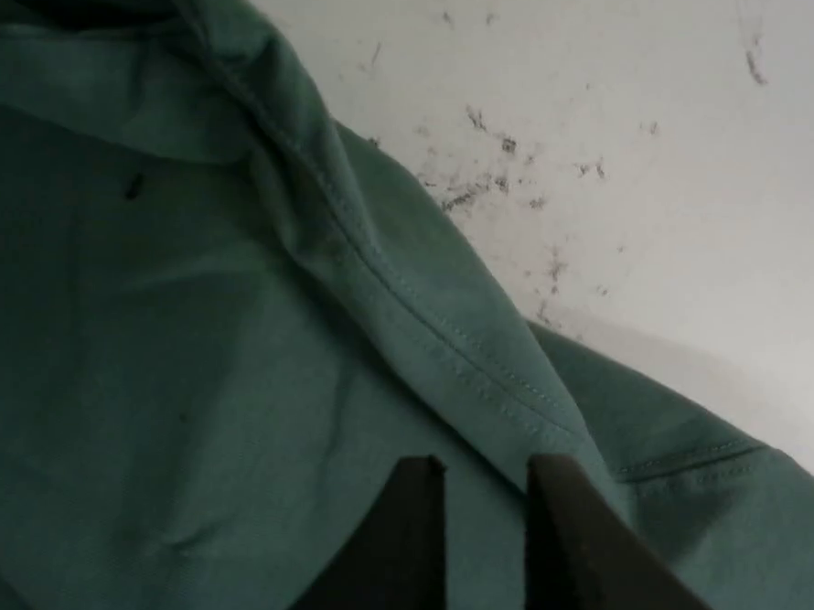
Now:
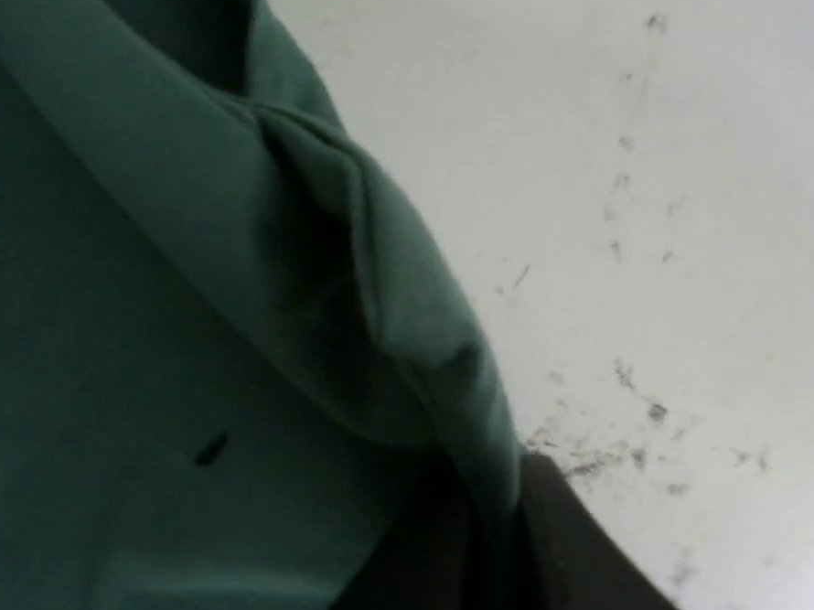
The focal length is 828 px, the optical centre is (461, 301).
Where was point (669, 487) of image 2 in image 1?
[530, 203]
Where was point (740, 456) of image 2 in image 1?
[581, 169]
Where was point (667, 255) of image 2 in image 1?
[490, 16]
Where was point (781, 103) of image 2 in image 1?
out of view
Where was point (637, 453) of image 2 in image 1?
[500, 180]
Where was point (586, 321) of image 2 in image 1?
[437, 81]
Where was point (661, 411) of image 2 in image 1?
[511, 144]
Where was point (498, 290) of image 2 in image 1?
[362, 68]
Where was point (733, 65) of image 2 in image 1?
out of view
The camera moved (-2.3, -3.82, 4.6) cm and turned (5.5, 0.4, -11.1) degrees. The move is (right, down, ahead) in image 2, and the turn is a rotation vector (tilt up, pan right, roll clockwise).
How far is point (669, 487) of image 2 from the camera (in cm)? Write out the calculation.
Match in image 1: (530, 203)
Lens distortion: small
With the camera's turn undone = (530, 203) rotated by (-5.5, -0.4, 11.1) degrees = (534, 297)
Disparity in y = 297 - 487 = -190 px
Pixels from centre = 297 - 301 = -4 px
Depth = (focal length × move down - pixels from centre × move ahead) / disparity = (828 × (-3.82) - (-4) × 4.6) / (-190) = (-3162.96 - (-18.4)) / (-190) = -3144.56 / (-190) = 16.6 cm
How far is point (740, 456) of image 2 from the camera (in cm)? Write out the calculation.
Match in image 1: (581, 169)
Lens distortion: small
With the camera's turn undone = (581, 169) rotated by (-5.5, -0.4, 11.1) degrees = (589, 274)
Disparity in y = 274 - 456 = -182 px
Pixels from centre = 274 - 301 = -27 px
Depth = (focal length × move down - pixels from centre × move ahead) / disparity = (828 × (-3.82) - (-27) × 4.6) / (-182) = (-3162.96 - (-124.2)) / (-182) = -3038.76 / (-182) = 16.7 cm
